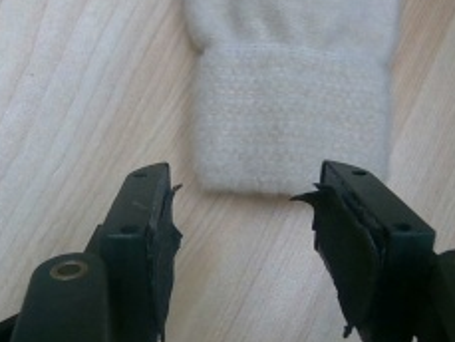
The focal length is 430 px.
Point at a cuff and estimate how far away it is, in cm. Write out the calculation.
Pixel: (291, 102)
Opposite edges: (195, 120), (388, 120)
Size in the image = 388 - 195 = 193 px
Real size ≈ 7.4 cm
Depth = focal length · real size / size in the image = 430 · 7.4 / 193 = 16.5 cm
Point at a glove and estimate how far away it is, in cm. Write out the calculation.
Pixel: (295, 26)
Opposite edges: (197, 81), (388, 81)
Size in the image = 388 - 197 = 191 px
Real size ≈ 7.4 cm
Depth = focal length · real size / size in the image = 430 · 7.4 / 191 = 16.7 cm
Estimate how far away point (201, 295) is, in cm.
15.9
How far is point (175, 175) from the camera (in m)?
0.164
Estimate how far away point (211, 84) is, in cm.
15.6
